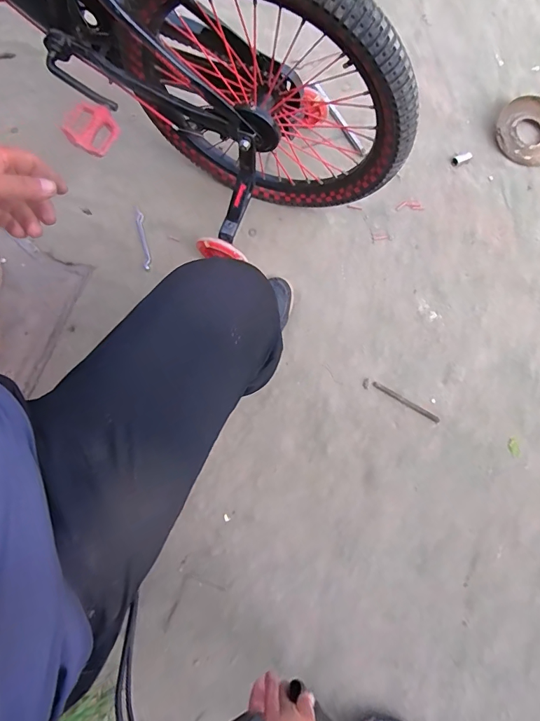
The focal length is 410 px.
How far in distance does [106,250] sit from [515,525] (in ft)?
3.223

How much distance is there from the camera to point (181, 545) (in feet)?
2.517

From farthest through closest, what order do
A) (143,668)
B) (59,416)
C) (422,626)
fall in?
(422,626)
(143,668)
(59,416)

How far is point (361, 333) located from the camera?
84.1cm

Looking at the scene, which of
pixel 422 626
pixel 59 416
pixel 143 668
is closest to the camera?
pixel 59 416

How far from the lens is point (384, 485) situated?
0.811 m

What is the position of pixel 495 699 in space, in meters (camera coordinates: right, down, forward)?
(0.363, 0.541, 0.773)

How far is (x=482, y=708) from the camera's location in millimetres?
774

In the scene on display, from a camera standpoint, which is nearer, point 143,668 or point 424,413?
point 143,668

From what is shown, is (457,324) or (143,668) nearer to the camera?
(143,668)

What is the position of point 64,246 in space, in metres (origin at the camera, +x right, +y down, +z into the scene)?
(-0.464, -0.259, 0.853)

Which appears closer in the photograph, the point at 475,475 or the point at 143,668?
the point at 143,668

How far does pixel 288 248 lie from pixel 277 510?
20.64 inches

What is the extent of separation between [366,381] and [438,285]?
0.261 metres

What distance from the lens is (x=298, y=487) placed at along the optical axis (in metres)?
0.804

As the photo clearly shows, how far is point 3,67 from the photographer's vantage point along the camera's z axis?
89.3cm

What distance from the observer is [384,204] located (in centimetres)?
87.4

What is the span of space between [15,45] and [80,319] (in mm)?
728

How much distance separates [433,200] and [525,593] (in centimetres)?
76.1

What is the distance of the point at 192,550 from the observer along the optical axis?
77.3cm

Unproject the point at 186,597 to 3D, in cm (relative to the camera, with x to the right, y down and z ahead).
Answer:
(-15.0, 40.2, 76.3)

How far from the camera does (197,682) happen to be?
0.733 metres

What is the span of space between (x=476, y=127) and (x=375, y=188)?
43.9cm
